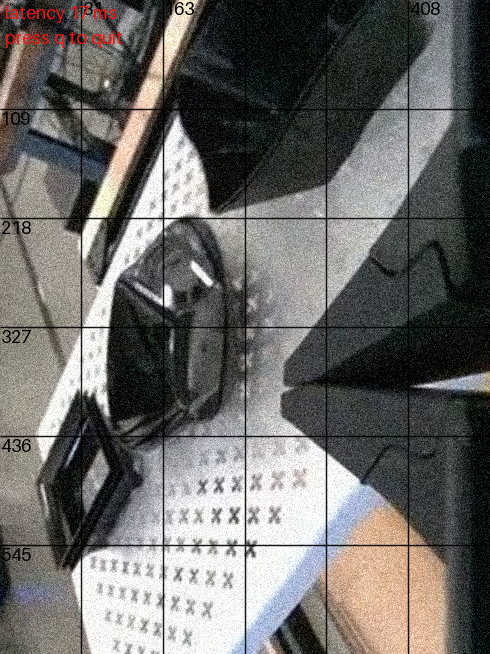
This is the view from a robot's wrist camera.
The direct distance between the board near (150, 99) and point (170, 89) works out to 6 cm.
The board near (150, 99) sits 79 cm from the camera.
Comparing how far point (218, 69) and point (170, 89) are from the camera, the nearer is point (218, 69).
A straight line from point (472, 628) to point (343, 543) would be 18 cm long.
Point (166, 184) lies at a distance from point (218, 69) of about 9 cm.
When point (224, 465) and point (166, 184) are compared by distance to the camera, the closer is point (224, 465).
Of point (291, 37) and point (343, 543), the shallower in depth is point (343, 543).
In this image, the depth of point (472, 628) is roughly 3 cm.
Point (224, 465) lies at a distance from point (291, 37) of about 16 cm.
